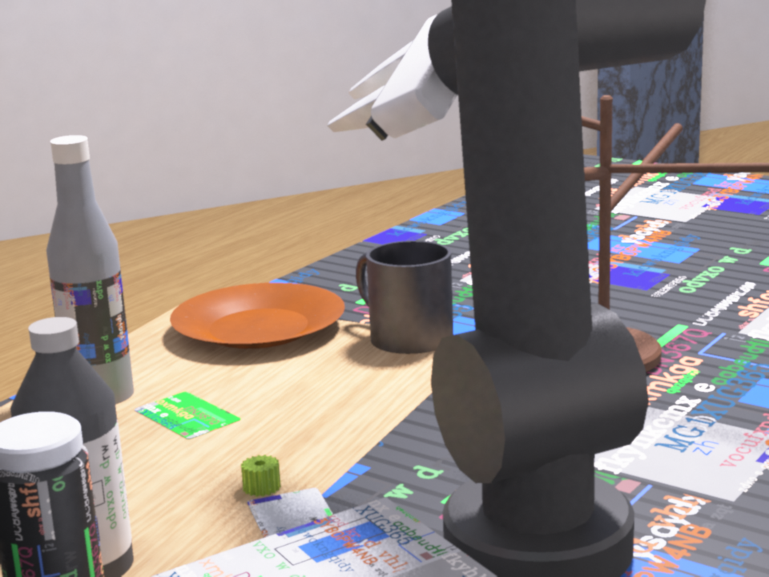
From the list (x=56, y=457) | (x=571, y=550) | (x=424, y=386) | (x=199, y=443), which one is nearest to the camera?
(x=56, y=457)

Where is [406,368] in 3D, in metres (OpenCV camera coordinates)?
(0.020, 0.072, 1.221)

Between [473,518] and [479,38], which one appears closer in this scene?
[479,38]

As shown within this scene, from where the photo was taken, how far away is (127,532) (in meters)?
0.905

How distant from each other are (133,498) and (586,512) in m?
0.347

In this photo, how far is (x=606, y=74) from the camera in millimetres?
3715

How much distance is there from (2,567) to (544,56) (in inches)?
17.59

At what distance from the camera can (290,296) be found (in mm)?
1382

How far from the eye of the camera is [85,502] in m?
0.808

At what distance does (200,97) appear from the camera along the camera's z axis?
4.250 meters

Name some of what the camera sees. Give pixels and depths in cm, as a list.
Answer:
- gear [260,475]: 99.4 cm
- mug [407,295]: 123.3 cm

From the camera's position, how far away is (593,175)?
3.732 feet

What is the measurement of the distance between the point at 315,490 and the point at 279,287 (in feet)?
1.398

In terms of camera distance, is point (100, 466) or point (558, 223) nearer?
point (558, 223)

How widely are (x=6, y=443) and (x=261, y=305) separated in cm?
60.4

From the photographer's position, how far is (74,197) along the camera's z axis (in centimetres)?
111.8

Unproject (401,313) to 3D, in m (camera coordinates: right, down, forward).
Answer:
(0.016, 0.023, 1.240)

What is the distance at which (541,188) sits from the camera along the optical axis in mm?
800
